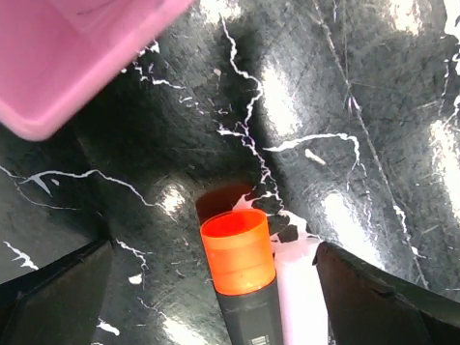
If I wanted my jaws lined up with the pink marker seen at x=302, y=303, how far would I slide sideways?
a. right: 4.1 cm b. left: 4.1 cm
a
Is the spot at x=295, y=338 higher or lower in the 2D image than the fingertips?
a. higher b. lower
b
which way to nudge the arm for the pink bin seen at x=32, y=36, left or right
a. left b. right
a
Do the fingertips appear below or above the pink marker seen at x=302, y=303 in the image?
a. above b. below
a
